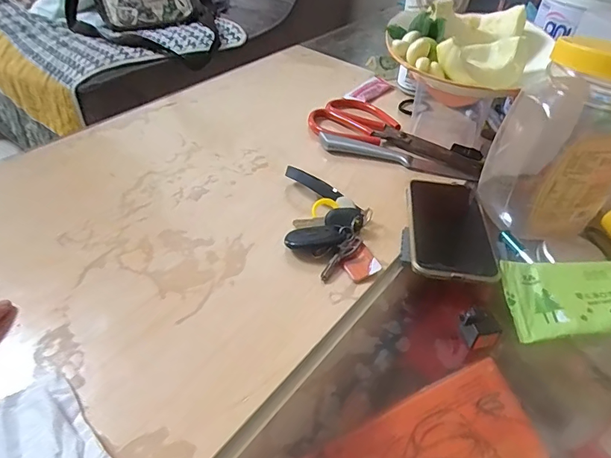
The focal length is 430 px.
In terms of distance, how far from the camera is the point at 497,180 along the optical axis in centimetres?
43.9

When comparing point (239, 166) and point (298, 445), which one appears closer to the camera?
point (298, 445)

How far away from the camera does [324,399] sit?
304 mm

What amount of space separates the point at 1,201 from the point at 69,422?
248 mm

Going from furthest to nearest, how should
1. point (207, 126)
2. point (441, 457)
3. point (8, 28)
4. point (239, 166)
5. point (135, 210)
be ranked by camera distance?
point (8, 28)
point (207, 126)
point (239, 166)
point (135, 210)
point (441, 457)

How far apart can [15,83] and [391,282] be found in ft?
3.367

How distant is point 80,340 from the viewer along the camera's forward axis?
340 millimetres

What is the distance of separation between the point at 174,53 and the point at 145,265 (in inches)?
28.90

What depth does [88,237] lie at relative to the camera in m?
0.419

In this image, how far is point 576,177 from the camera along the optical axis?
0.359m

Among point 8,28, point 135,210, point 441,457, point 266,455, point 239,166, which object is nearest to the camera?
point 266,455

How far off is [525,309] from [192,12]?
3.818 feet

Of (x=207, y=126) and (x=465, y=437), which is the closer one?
(x=465, y=437)

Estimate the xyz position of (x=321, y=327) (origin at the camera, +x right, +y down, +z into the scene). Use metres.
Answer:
(0.013, 0.080, 0.346)

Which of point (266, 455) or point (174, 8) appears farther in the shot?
point (174, 8)

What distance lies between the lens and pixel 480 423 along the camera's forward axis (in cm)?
34.6

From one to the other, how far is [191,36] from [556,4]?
0.826 meters

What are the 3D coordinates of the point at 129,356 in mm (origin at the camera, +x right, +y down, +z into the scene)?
(-132, 96, 328)

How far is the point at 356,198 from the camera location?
1.550 feet

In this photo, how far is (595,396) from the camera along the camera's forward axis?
44.5 centimetres

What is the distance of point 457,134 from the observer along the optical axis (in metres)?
0.584

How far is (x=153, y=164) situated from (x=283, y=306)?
0.268 m

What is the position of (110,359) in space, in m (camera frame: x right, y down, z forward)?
(-0.145, 0.098, 0.329)
